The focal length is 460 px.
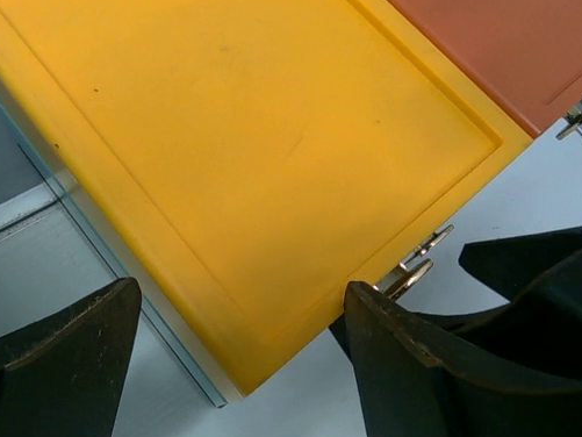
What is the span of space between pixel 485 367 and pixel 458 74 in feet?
0.535

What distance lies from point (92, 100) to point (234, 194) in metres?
0.066

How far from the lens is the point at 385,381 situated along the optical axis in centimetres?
10.6

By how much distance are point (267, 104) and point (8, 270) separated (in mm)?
288

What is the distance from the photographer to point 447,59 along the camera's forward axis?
212 millimetres

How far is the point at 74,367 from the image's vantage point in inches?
3.71

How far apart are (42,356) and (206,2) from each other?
171 mm

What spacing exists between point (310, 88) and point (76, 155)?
0.319 feet

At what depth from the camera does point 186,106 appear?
6.98 inches

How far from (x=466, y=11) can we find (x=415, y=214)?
11.9cm

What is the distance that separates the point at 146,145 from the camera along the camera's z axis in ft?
0.547

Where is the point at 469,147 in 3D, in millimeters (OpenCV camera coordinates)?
(75, -30, 197)

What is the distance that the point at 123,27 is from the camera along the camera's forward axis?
0.186 m

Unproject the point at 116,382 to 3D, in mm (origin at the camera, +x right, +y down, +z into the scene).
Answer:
(-49, 46, 122)

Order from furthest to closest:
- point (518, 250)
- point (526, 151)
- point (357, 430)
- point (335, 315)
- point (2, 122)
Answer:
point (526, 151), point (357, 430), point (2, 122), point (518, 250), point (335, 315)

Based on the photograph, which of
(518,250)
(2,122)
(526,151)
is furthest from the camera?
(526,151)

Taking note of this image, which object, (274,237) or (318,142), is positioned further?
(318,142)

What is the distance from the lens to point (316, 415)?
0.358m

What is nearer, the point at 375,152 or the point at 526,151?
the point at 375,152

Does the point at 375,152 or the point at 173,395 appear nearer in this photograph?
the point at 375,152

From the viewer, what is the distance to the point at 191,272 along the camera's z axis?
0.493 feet

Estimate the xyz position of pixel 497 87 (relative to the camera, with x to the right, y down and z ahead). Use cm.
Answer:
(9.2, -5.9, 21.2)

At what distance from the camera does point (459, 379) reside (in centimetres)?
7.0
